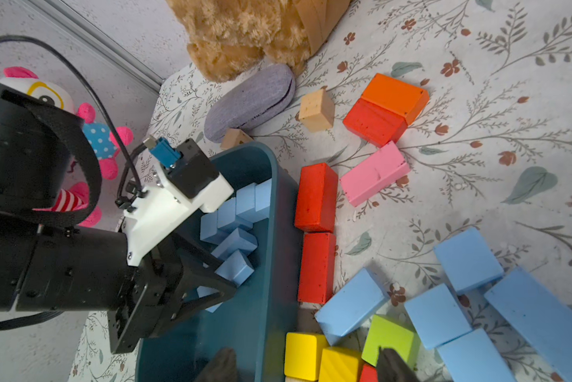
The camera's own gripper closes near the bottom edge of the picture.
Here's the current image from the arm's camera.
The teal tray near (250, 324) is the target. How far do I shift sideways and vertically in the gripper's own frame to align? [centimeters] 6.3 centimeters left, 14.1 centimeters down
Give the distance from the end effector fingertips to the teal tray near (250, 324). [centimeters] 21.1 centimeters
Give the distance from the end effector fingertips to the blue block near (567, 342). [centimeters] 15.6 centimeters
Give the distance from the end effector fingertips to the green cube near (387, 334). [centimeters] 10.9 centimeters
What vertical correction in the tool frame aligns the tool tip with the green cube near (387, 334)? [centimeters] 6.5 centimeters down
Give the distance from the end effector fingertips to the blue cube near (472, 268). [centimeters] 13.1 centimeters
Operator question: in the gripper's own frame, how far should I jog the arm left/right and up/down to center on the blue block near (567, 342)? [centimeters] 14.5 centimeters right, 3.9 centimeters down
